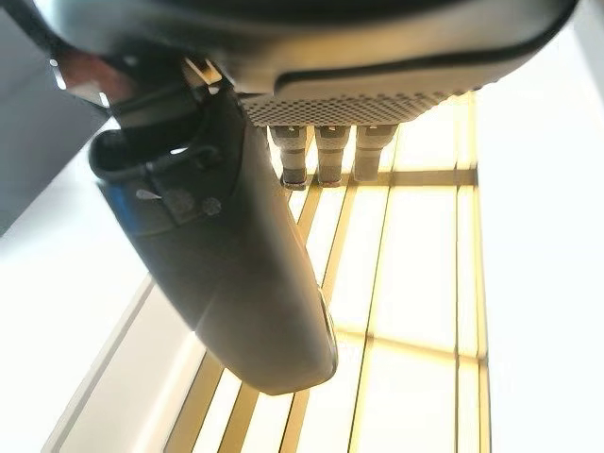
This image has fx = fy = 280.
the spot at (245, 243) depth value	61 millimeters
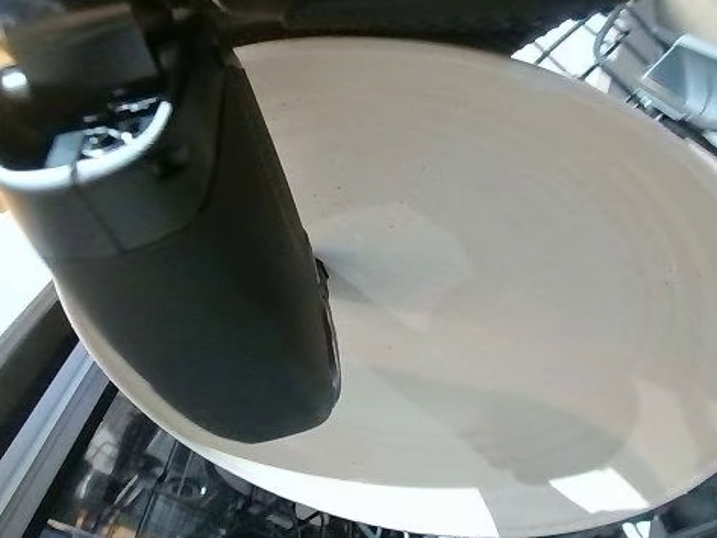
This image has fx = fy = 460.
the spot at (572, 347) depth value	146 millimeters
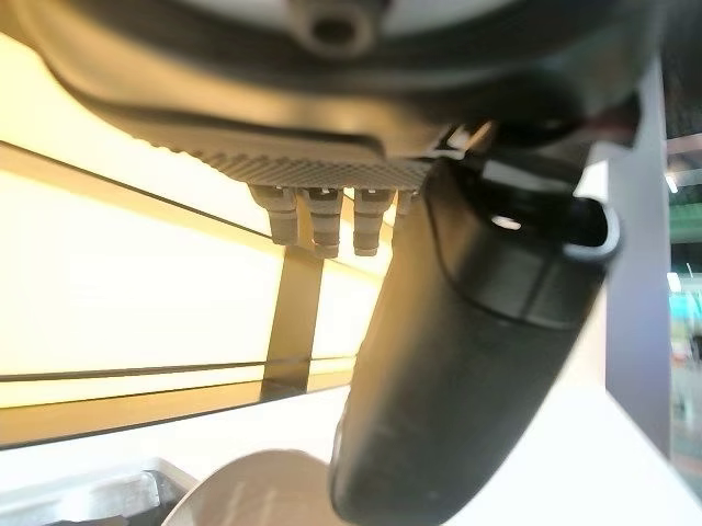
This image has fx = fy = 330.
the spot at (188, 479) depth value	320 millimeters
